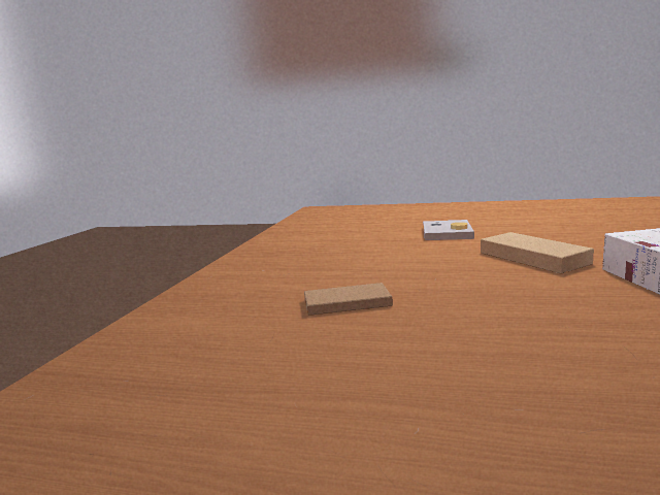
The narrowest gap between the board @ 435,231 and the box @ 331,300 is 8.6 inches.
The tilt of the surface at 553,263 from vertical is 0°.
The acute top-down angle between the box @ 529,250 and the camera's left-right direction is 61°.
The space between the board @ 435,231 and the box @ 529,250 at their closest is 2.3 inches.
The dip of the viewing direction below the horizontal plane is 14°.
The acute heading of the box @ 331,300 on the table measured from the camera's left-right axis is 7°.
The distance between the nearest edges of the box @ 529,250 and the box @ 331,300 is 6.9 inches.
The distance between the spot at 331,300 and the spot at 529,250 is 9.6 inches.
